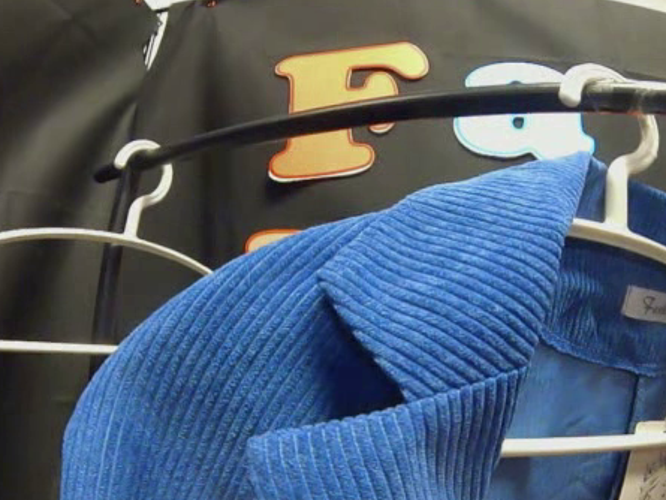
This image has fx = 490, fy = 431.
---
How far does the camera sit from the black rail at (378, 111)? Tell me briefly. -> Close to 24.7 centimeters.
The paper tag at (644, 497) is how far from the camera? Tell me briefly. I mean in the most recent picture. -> Its depth is about 15.9 centimeters.
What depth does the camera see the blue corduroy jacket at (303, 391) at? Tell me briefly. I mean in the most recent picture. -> Approximately 12.3 centimeters.
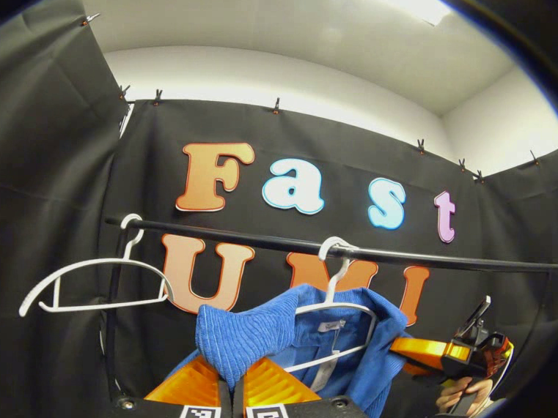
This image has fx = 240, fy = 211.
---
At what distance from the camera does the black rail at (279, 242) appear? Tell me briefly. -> Somewhere near 29.4 centimeters.
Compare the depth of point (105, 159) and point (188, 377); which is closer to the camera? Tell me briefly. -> I'd say point (188, 377).
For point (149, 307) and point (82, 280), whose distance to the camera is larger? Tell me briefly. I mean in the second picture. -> Point (149, 307).
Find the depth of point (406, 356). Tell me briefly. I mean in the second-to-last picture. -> Approximately 11.0 centimeters.
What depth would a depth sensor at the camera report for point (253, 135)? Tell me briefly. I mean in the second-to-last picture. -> Maybe 29.6 centimeters.
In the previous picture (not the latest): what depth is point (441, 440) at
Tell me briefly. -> Somewhere near 9.9 centimeters.
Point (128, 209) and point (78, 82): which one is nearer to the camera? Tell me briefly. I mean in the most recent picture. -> Point (78, 82) is the nearer one.
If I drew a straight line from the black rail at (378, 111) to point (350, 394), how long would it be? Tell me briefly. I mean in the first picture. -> approx 18.0 centimeters
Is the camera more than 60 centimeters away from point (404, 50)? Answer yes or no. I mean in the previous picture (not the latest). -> yes
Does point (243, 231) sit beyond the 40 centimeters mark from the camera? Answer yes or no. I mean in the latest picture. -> yes
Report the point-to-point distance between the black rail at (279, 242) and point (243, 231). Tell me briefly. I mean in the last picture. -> Roughly 48.7 centimeters in a straight line.
